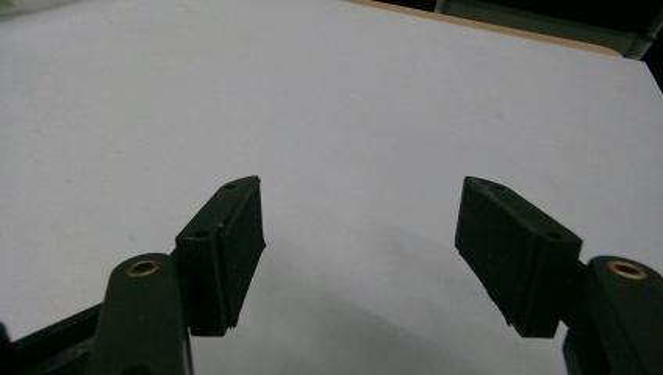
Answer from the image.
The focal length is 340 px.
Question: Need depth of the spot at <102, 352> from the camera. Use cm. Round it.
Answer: I'd estimate 5 centimetres.

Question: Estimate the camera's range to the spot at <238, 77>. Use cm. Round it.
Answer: About 24 centimetres.

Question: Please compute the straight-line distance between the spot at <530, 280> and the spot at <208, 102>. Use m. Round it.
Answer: They're about 0.20 metres apart.

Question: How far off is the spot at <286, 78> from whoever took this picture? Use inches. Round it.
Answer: Depth: 10 inches.

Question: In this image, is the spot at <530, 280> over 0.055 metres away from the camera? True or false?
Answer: True.

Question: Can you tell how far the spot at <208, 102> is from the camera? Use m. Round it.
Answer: Approximately 0.22 metres.

